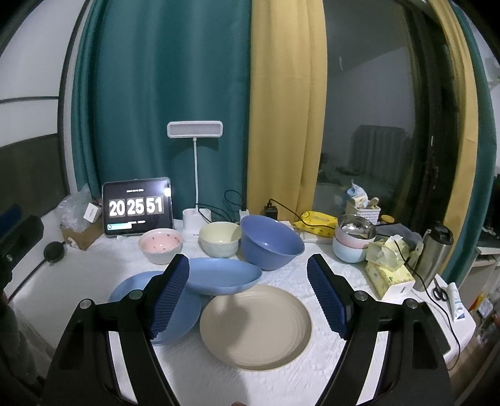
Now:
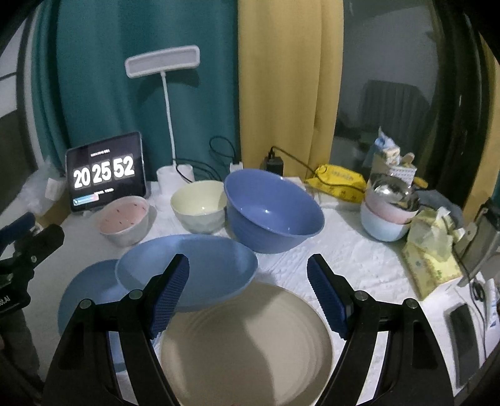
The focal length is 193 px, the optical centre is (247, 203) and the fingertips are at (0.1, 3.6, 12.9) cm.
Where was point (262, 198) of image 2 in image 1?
[264, 232]
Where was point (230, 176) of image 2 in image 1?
[243, 217]
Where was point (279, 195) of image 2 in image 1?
[276, 231]
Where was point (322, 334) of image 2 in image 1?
[306, 317]
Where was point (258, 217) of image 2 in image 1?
[262, 242]
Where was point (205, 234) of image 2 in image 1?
[223, 258]
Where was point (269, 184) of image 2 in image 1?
[269, 224]
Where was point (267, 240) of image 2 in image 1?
[268, 258]
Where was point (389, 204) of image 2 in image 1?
[353, 236]
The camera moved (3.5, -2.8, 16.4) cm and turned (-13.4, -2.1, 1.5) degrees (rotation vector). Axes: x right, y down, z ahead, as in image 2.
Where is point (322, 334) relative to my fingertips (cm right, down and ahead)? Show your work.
In image 1: (306, 317)
Lens distortion: too large to triangulate
Depth ≈ 17.7 cm
Right of the camera ≈ 9.0 cm
Down from the camera ≈ 15.5 cm
Offset = (right, down, depth) - fingertips = (9.0, 15.5, 17.7) - (0.1, 3.6, 12.9) = (8.9, 11.9, 4.8) cm
Would closing now pinch that exact spot? no
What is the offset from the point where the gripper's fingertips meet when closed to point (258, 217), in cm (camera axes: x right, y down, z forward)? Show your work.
In image 1: (262, 242)
Lens distortion: too large to triangulate
Depth ≈ 35.0 cm
Right of the camera = (x - centre x) × depth / focal length = (258 - 247) × 35.0 / 193 = 2.0 cm
Down from the camera = (y - centre y) × depth / focal length = (217 - 203) × 35.0 / 193 = 2.5 cm
Offset = (right, down, depth) - fingertips = (2.0, 2.5, 35.0) - (0.1, 3.6, 12.9) = (1.9, -1.1, 22.1) cm
Would closing now pinch that exact spot? no
